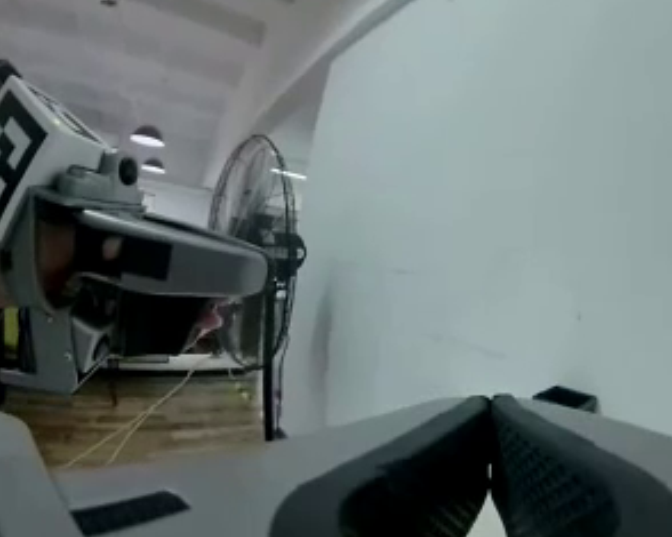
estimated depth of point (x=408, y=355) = 99.3 cm.
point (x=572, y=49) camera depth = 55.1 cm.
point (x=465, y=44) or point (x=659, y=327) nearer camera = Point (x=659, y=327).
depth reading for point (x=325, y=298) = 154.0 cm.
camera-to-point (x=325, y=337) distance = 151.4 cm.
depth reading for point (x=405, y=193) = 107.7 cm.
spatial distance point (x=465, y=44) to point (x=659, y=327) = 96.8 cm.
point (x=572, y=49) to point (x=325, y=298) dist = 128.6 cm.
